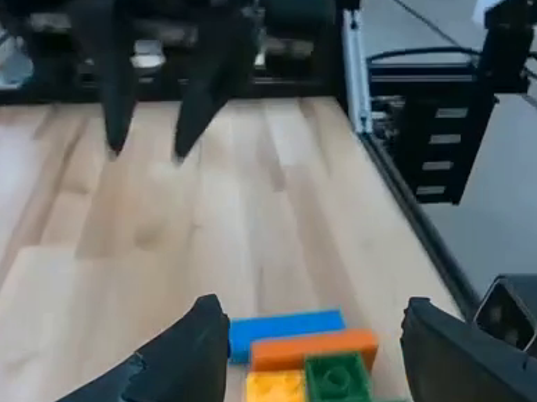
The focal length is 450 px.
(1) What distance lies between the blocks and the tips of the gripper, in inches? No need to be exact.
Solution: 6 inches from the fingertips.
